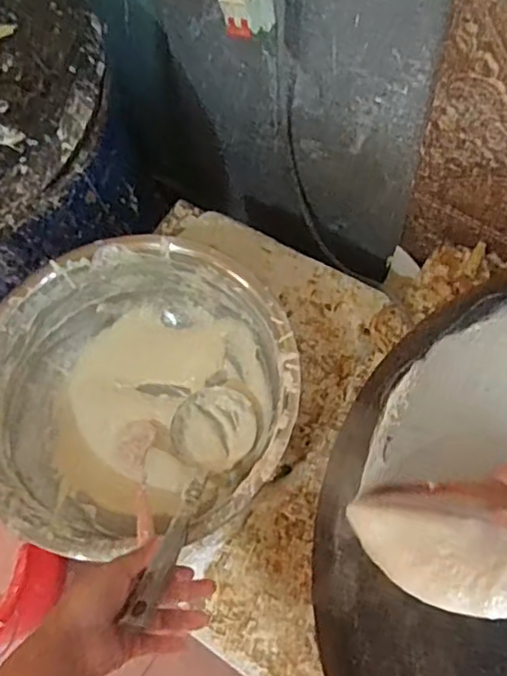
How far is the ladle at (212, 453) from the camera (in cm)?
68.4
